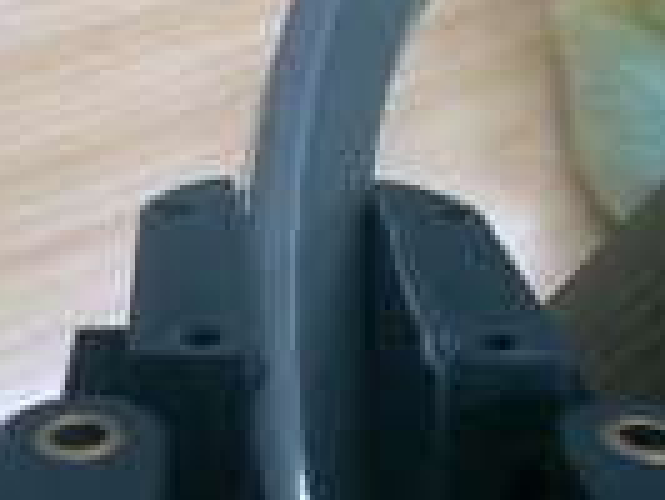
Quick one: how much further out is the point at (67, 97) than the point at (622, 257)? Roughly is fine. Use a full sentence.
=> The depth of the point at (67, 97) exceeds that of the point at (622, 257) by 5 in.
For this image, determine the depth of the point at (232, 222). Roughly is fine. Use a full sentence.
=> By my estimate, the point at (232, 222) is 4 in from the camera.
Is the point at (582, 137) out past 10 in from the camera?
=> Yep.
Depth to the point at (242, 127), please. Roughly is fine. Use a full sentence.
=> In camera coordinates, the point at (242, 127) has a depth of 18 in.
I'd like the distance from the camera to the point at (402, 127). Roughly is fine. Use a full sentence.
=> The camera's distance to the point at (402, 127) comes out to 20 in.
